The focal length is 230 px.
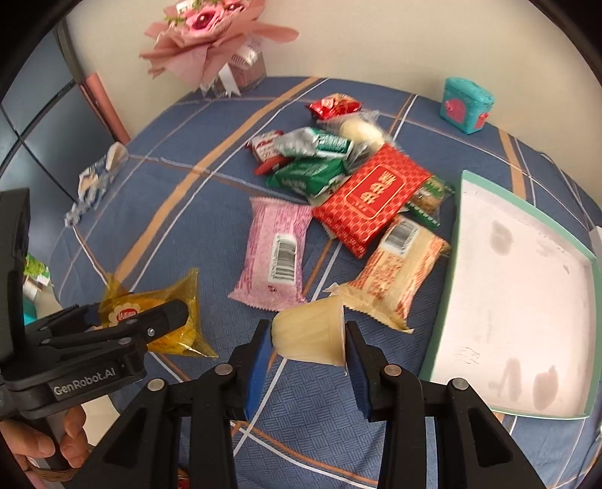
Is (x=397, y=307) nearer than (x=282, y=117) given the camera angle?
Yes

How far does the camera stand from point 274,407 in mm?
152

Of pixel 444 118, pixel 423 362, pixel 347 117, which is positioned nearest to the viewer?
pixel 423 362

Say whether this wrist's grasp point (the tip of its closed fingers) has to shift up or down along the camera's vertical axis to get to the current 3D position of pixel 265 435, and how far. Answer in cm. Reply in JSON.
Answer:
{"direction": "down", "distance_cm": 9.7}

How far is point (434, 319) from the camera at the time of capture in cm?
16.6

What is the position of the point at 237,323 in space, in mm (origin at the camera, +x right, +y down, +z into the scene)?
(-57, 50, 186)

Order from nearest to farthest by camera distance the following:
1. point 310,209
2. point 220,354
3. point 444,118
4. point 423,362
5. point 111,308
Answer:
point 111,308 < point 423,362 < point 220,354 < point 310,209 < point 444,118

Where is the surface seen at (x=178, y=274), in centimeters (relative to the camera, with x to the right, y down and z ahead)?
(-13.1, 1.0, 21.5)

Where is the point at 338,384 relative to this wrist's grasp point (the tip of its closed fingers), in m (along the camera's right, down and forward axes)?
(0.024, 0.053, 0.026)

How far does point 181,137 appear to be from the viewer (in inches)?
13.68

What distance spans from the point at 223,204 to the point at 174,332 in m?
0.163

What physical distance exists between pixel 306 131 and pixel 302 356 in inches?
7.44

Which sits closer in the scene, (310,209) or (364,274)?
(364,274)

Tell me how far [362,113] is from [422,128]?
4.70 inches

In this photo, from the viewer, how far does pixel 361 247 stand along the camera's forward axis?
7.18 inches

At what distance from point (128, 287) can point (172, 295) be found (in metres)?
0.139

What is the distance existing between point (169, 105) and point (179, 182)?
0.476 metres

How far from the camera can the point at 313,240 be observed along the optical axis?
21.2cm

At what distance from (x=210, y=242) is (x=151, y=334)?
13.8cm

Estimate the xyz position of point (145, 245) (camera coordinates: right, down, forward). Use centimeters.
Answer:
(-20.0, -2.4, 23.9)

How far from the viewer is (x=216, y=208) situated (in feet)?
0.806

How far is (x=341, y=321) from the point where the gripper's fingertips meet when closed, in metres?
0.037

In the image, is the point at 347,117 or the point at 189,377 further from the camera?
the point at 347,117

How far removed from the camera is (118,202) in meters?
0.295

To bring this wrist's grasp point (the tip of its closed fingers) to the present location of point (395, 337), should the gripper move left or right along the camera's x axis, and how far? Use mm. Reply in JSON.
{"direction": "right", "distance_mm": 70}

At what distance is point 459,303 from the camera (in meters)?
0.166

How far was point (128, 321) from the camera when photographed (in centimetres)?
9.5
